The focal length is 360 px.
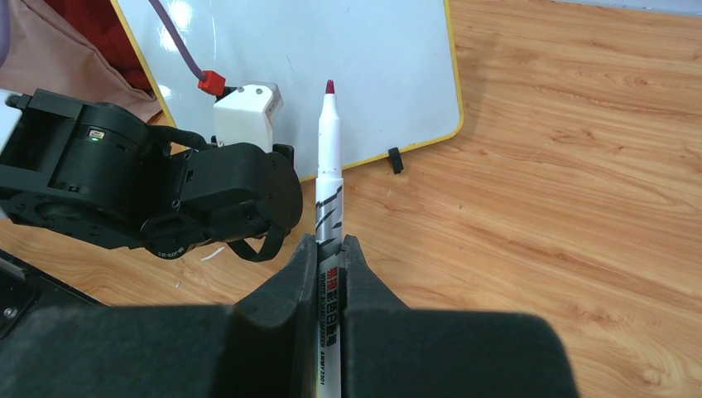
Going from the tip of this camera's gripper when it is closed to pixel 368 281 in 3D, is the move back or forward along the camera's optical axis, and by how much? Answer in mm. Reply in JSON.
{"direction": "back", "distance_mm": 55}

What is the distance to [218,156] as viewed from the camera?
237mm

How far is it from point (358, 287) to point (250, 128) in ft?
0.868

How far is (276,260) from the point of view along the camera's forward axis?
17.58 inches

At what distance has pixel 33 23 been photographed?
1.434 ft

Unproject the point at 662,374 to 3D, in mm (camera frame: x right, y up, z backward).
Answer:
(303, -170, -339)

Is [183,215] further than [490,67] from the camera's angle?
No

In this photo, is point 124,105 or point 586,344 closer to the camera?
point 586,344

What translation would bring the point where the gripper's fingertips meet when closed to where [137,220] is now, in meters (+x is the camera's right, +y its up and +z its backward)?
(-0.131, 0.005, -0.081)

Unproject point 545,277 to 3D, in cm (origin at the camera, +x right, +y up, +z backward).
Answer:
(22.1, -8.9, -39.4)

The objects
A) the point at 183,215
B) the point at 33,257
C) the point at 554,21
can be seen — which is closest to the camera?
the point at 183,215

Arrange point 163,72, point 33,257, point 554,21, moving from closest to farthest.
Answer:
point 163,72 → point 33,257 → point 554,21

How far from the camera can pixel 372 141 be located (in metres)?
0.453

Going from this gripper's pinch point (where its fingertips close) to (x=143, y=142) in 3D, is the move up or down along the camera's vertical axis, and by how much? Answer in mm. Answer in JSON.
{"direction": "up", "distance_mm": 56}

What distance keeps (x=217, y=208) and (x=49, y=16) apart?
419mm

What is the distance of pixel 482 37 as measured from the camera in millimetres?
573

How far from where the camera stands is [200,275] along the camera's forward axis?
45.1cm

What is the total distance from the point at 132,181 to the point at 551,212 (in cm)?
43.4

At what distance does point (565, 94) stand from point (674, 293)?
28.1 centimetres

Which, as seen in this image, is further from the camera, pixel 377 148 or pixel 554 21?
pixel 554 21

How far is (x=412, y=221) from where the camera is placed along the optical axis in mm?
445

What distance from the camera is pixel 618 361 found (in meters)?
0.348

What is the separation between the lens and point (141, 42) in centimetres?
37.9

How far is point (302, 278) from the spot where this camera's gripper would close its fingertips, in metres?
0.053

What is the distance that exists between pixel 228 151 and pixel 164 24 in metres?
0.198

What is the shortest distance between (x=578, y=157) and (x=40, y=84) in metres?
0.753

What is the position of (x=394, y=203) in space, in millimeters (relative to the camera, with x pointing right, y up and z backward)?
(61, -8, -460)
